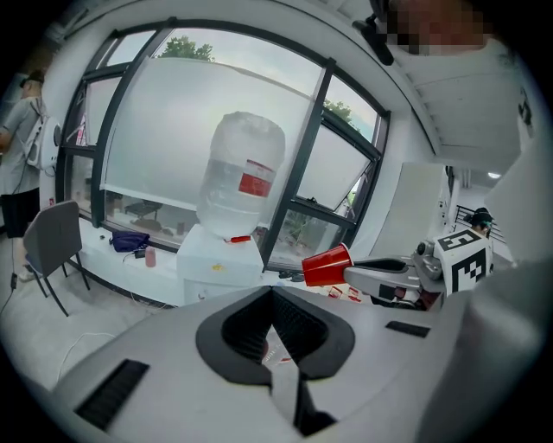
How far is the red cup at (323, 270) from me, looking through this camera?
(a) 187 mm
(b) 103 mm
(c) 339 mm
(a)
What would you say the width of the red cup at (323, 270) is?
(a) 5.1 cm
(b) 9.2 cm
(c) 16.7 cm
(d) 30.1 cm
(a)
